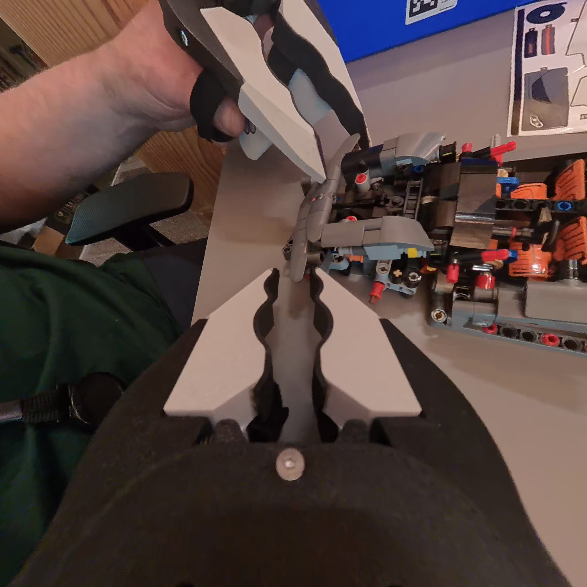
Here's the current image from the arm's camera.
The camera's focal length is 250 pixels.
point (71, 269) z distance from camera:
22.6 cm.
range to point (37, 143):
21.7 cm.
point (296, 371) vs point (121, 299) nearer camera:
Point (296, 371).
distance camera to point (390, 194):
14.9 cm.
